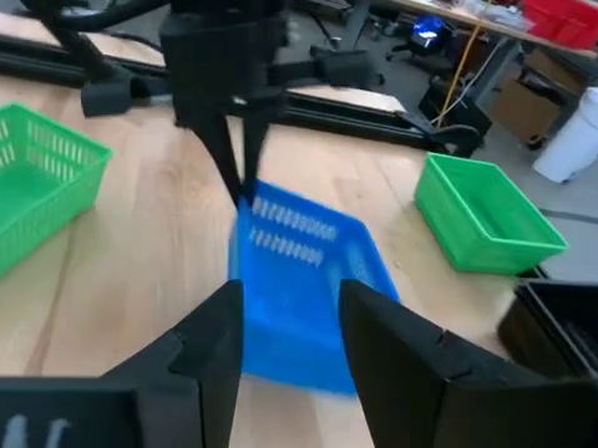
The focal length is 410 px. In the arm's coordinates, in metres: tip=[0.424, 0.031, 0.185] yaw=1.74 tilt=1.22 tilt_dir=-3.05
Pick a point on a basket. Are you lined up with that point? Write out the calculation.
Basket: pixel (300, 280)
Spot straight below the gripper: below the picture
Gap right in the picture ≈ 0.060 m
Gap up in the picture ≈ 0.145 m
Picture right, in the arm's axes = (cos(yaw), sin(yaw)) = (cos(1.74), sin(1.74)) = (-0.168, 0.986)
Picture up, in the arm's axes = (-sin(yaw), cos(yaw)) = (-0.986, -0.168)
Move = gap right × picture right + gap up × picture up = 0.060 × (-0.168, 0.986) + 0.145 × (-0.986, -0.168) = (-0.153, 0.035) m
Target = tip + move = (0.424, 0.031) + (-0.153, 0.035) = (0.271, 0.066) m
Distance to move = √((-0.153)² + 0.035²) = 0.157 m
Lined up (within 0.02 m)? 0.157 ≥ 0.02, so no
